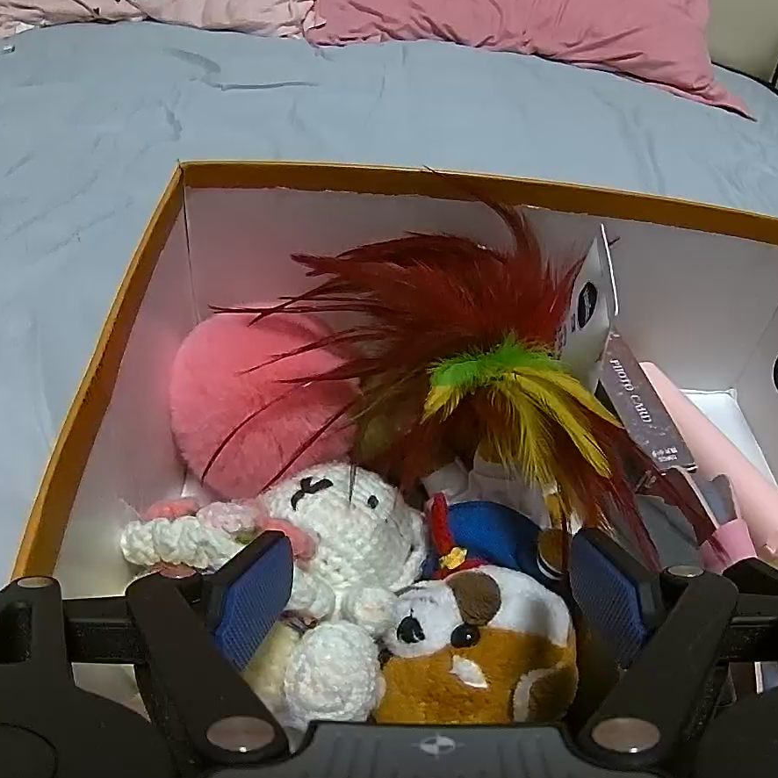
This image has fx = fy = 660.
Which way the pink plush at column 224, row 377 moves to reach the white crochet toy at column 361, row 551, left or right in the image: right.
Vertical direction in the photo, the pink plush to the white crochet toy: down.
